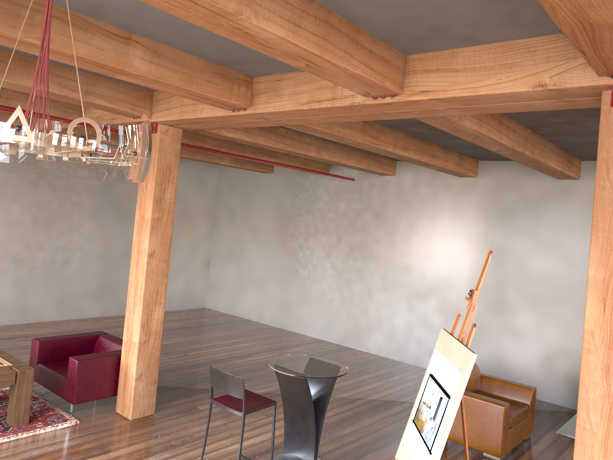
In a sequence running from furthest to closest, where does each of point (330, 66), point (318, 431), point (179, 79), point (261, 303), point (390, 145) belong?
1. point (261, 303)
2. point (390, 145)
3. point (318, 431)
4. point (179, 79)
5. point (330, 66)

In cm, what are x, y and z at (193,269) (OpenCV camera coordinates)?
(-252, 144, 1184)

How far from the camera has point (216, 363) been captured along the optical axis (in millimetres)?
7773

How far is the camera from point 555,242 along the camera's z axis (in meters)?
7.50

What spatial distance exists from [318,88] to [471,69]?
121 cm

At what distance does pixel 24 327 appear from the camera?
347 inches

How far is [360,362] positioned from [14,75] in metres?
6.46

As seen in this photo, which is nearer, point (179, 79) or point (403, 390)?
point (179, 79)

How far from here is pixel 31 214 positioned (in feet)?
29.9

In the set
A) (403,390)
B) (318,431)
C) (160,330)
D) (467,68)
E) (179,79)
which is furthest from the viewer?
(403,390)

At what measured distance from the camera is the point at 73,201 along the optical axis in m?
9.65

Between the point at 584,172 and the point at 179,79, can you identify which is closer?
the point at 179,79

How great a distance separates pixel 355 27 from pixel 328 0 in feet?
1.19

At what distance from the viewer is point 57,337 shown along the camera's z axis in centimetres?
616

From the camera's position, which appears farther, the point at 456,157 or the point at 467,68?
the point at 456,157

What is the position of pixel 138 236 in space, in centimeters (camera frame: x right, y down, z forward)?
(-178, 33, 563)

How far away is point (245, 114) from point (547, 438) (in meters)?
4.95

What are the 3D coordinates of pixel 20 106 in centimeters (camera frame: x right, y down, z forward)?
(-83, -29, 154)

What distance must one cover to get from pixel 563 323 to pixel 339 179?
14.8 ft

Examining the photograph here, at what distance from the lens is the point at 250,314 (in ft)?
36.9

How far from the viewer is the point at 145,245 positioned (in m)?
5.53

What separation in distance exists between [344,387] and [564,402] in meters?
3.03

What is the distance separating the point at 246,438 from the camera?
17.4 ft
